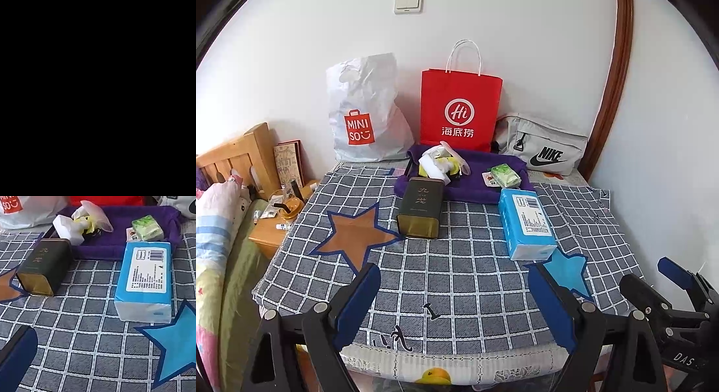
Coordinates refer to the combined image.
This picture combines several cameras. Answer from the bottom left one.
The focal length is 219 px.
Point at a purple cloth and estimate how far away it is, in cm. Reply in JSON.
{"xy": [122, 233], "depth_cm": 57.1}
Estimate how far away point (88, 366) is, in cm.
30.6
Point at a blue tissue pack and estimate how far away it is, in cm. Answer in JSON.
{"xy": [147, 279], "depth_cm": 35.9}
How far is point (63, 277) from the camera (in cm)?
45.6
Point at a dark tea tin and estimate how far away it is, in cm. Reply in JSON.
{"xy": [44, 269], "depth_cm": 39.5}
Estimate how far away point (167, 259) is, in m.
0.396
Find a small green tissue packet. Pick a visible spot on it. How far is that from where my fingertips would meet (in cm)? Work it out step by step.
Where the fingertips would meet: at (131, 325), depth ≈ 12.9 cm
Small green tissue packet: at (148, 229), depth ≈ 50.9 cm
Ahead = object depth − fingertip depth = 50.9 − 12.9 = 38.0 cm
Right of the fingertips ≈ 4.1 cm
Down from the fingertips ≈ -12.2 cm
Total distance = √(ahead² + right² + down²) = √(38.0² + 4.1² + (-12.2)²) = 40.1 cm
